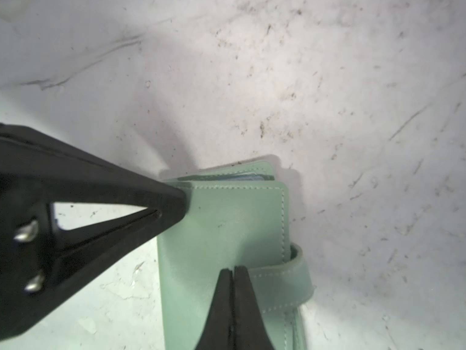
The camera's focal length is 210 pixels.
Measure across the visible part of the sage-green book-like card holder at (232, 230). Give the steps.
Real size ≈ 8.4 cm
Edges: (159, 264), (302, 254)
Size in pixels = √((302 − 159)² + (264 − 254)²) = 143 px
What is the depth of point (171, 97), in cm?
12.5
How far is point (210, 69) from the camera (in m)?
0.118
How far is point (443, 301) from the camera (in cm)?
9.4
